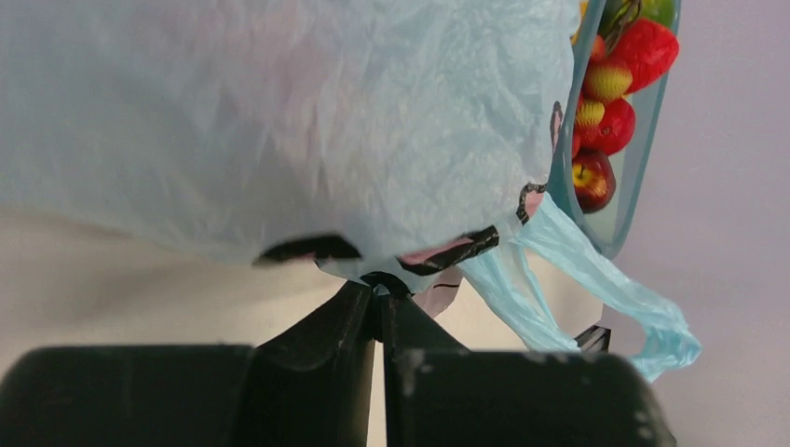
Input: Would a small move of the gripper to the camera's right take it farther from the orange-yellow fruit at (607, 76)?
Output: No.
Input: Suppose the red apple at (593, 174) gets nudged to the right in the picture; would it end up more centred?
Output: No.
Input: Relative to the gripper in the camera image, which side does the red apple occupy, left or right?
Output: Right.
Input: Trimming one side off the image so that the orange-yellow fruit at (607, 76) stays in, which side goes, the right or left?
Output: Left.
